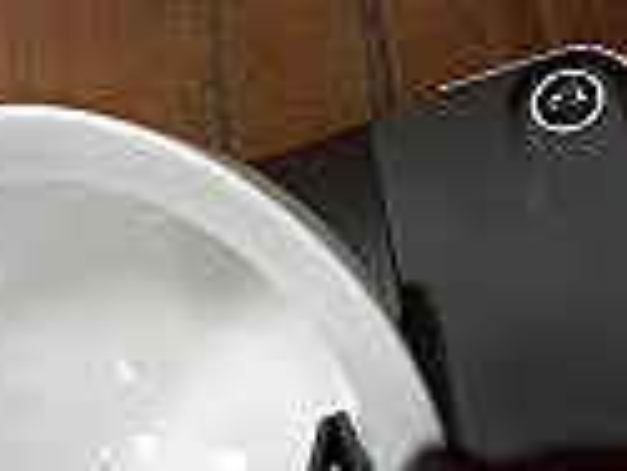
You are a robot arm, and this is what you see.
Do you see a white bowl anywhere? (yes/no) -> Yes
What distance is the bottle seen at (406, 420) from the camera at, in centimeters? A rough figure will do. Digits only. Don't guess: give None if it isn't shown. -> None
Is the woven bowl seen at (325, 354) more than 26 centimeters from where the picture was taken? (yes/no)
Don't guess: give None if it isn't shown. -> None
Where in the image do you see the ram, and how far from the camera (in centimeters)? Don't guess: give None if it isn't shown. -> None
